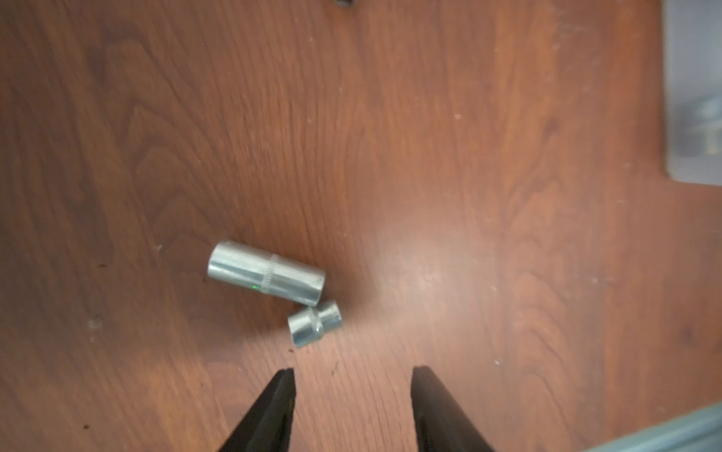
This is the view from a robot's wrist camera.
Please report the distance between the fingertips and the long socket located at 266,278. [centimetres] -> 5.1 centimetres
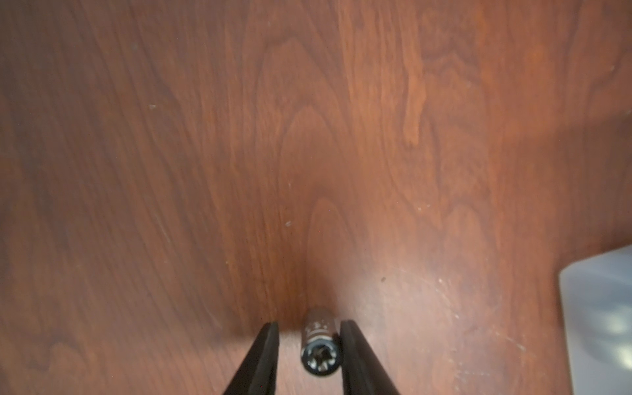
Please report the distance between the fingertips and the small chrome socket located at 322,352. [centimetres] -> 1.1 centimetres
